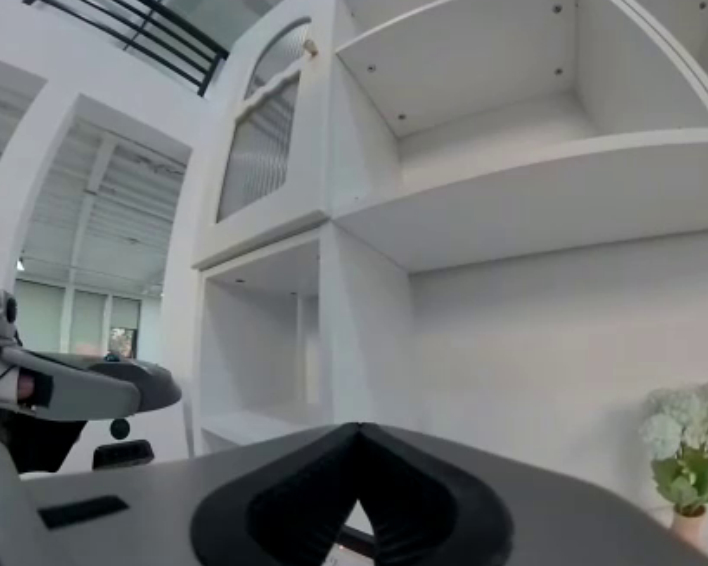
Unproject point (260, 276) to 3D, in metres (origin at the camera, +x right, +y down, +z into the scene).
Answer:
(-0.150, -0.012, 0.409)

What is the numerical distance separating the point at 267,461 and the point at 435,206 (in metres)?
0.25

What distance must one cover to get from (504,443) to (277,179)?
51.5cm

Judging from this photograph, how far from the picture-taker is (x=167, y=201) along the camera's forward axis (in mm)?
2263

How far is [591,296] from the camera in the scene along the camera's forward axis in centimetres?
30.2

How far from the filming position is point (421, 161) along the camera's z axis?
50.3 centimetres

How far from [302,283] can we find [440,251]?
0.788ft

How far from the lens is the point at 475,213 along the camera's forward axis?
257 mm

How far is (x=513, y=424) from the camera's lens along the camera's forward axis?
0.33 m

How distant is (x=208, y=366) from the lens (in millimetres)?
388

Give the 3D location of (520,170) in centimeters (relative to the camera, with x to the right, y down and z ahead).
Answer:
(13.5, -9.4, 18.4)

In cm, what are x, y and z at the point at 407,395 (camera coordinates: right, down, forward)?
(8.4, 17.7, 38.2)

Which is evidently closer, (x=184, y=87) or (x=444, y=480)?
(x=444, y=480)

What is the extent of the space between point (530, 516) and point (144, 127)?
1.98m

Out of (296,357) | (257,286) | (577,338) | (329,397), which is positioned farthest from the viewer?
(296,357)

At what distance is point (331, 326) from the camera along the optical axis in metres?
0.25

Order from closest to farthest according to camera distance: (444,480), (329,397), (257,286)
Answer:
1. (444,480)
2. (329,397)
3. (257,286)

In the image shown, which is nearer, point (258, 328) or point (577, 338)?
point (577, 338)

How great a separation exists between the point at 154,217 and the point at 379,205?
10.540 ft

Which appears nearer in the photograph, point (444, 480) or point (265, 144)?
point (444, 480)

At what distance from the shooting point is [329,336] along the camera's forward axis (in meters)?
0.24

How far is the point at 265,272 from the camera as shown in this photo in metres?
0.39

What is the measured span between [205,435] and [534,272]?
58.8 cm
